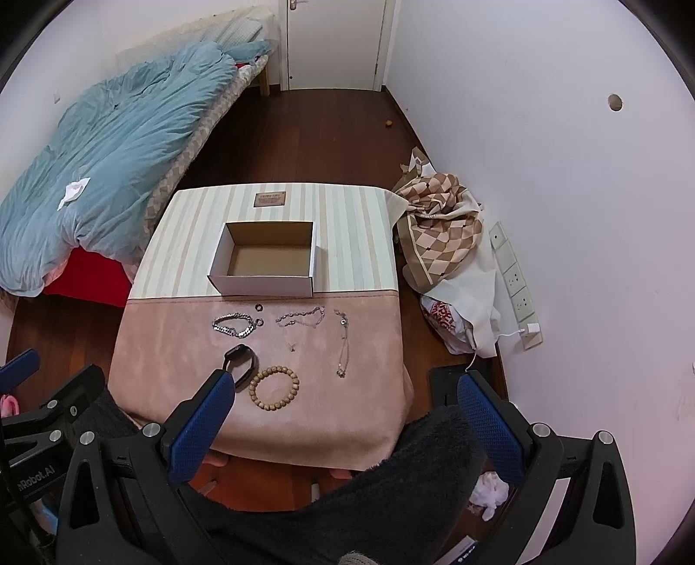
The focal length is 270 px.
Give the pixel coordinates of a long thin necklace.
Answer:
(345,347)

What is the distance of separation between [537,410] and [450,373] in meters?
0.347

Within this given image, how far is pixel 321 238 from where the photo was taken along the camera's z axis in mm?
547

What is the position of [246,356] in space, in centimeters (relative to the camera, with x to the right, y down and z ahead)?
(-16.8, 10.3, 42.5)

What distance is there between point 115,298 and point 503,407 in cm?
100.8

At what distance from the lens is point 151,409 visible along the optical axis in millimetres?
357

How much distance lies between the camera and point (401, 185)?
40.81 inches

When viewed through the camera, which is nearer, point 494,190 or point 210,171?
point 494,190

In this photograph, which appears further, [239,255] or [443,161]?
[443,161]

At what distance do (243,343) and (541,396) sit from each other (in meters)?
0.806

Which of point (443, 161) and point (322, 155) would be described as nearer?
point (443, 161)

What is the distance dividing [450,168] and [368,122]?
0.893 metres

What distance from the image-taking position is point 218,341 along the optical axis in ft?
1.414

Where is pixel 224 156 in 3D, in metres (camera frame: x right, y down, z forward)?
(-0.742, -0.852, 1.367)

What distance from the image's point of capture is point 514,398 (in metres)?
0.729

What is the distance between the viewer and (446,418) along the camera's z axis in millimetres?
372

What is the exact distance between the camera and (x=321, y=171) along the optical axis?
132.5 centimetres

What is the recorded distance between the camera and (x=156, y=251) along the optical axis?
1.663ft
